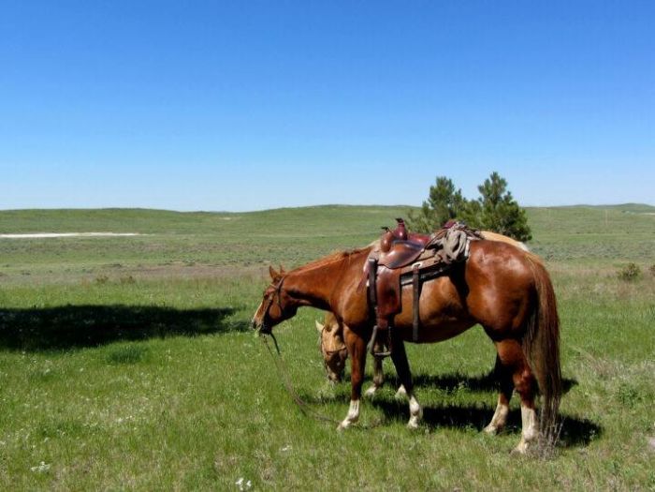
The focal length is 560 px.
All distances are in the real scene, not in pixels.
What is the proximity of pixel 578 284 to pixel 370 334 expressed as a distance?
16.6 meters

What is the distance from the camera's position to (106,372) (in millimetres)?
9969

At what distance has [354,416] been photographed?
277 inches

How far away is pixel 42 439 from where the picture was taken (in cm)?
681

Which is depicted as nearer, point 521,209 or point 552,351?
point 552,351

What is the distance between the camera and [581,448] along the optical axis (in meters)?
5.98

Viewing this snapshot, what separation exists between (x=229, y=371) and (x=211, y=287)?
1416 cm

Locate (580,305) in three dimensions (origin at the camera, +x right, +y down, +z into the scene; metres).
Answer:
(7.51, 1.75, 16.50)

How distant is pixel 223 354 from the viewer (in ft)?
37.4

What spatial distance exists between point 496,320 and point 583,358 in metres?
4.97

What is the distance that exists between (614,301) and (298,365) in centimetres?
1134

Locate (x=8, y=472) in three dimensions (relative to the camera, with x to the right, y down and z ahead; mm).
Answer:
(-3369, 2394, 5883)

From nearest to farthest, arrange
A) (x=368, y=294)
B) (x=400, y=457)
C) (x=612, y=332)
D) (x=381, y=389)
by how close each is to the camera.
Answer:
(x=400, y=457) → (x=368, y=294) → (x=381, y=389) → (x=612, y=332)

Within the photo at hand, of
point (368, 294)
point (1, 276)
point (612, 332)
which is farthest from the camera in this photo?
point (1, 276)

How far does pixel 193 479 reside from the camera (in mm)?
5582

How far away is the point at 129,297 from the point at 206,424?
14373 mm

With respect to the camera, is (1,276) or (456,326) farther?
(1,276)

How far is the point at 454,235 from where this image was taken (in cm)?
631

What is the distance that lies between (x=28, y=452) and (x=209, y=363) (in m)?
4.45

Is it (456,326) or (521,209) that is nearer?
(456,326)

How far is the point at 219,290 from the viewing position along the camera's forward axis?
22.6 m

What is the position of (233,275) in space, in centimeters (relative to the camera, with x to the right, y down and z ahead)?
(-471, 150, 2784)

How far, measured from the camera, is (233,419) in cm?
734
